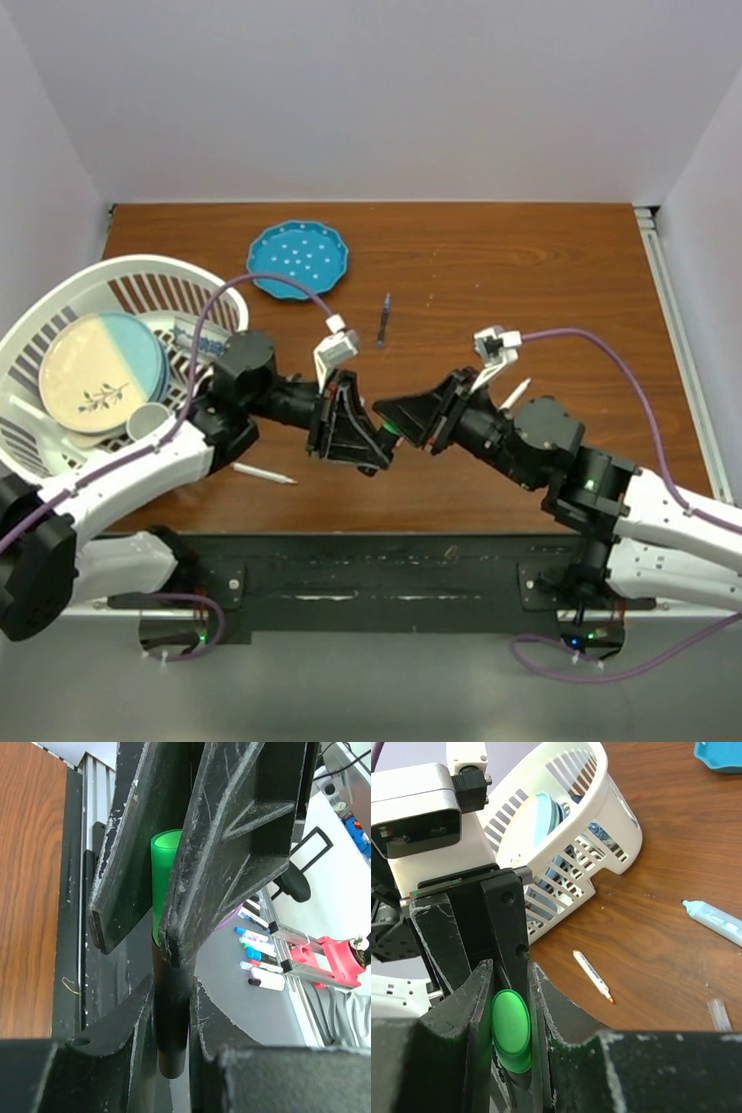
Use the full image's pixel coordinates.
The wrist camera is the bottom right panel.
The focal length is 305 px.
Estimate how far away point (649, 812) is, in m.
0.512
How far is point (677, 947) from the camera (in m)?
0.379
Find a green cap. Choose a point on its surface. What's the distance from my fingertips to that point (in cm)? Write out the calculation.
Where the fingertips would meet: at (511, 968), depth ≈ 14.9 cm
Green cap: at (511, 1028), depth ≈ 11.2 cm
Ahead = object depth − fingertip depth = 11.2 − 14.9 = -3.7 cm
Right of the fingertips ≈ 0.1 cm
Down from the fingertips ≈ 1.8 cm
Straight-line distance = √(ahead² + right² + down²) = √((-3.7)² + 0.1² + 1.8²) = 4.1 cm
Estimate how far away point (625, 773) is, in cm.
60.3
